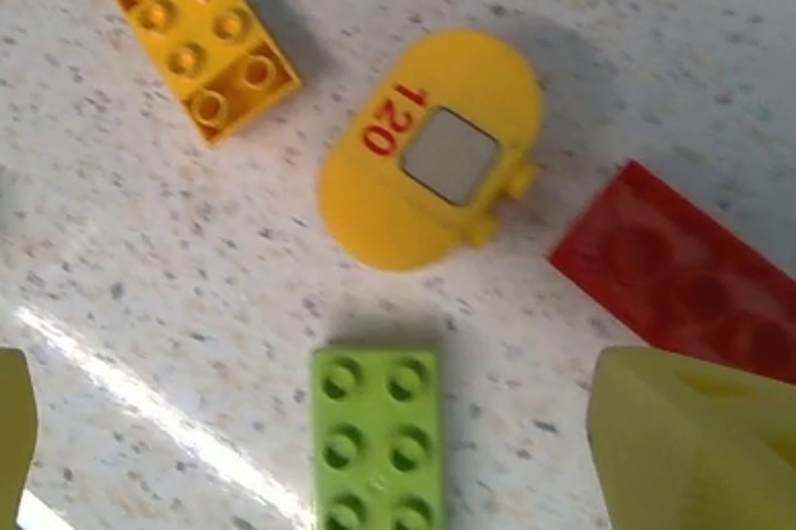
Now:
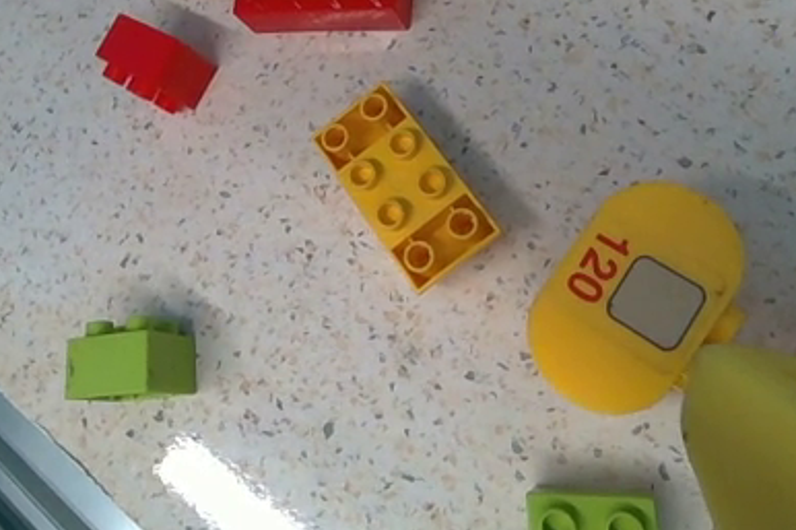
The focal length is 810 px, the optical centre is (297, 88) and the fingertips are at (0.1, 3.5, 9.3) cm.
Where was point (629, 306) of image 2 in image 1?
[423, 159]
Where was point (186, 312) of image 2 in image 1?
out of view
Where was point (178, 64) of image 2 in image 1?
out of view
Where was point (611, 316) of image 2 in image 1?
[403, 170]
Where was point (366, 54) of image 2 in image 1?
out of view
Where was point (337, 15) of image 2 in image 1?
out of view
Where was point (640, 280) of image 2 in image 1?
[436, 133]
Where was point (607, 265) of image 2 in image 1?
[403, 116]
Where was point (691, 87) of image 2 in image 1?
out of view
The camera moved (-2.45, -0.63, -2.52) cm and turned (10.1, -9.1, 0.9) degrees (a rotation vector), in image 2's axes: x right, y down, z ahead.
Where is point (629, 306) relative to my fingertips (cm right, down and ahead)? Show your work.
Match in image 1: (423, 159)
Lens distortion: small
Corrected for the turn = (423, 159) rotated by (-10.1, 9.1, -0.9) degrees = (568, 310)
Disparity in x = 568 - 629 = -61 px
Pixels from centre = 568 - 297 = 271 px
Depth = (focal length * move right - pixels from centre * move ahead) / disparity = (810 * (-2.45) - 271 * (-2.52)) / (-61) = (-1984.5 - (-682.92)) / (-61) = -1301.58 / (-61) = 21.3 cm
Right of the camera = (x - centre x) * depth / focal length = (629 - 297) * 21.3 / 810 = 8.7 cm
Down from the camera = (y - centre y) * depth / focal length = (306 - 88) * 21.3 / 810 = 5.7 cm
Offset = (right, down, depth) - fingertips = (8.7, 5.7, 21.3) - (0.1, 3.5, 9.3) = (8.6, 2.2, 12.0) cm
Would the fingertips close on that exact spot? no
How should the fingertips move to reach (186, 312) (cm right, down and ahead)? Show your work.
Match in image 1: out of view, so can't triangulate
Depth ~ 28.9 cm
Right of the camera = (x - centre x) * depth / focal length = (186 - 297) * 28.9 / 810 = -4.0 cm
Down from the camera = (y - centre y) * depth / focal length = (312 - 88) * 28.9 / 810 = 8.0 cm
Offset = (right, down, depth) - fingertips = (-4.0, 8.0, 28.9) - (0.1, 3.5, 9.3) = (-4.1, 4.5, 19.6) cm
Would the fingertips close on that exact spot? no
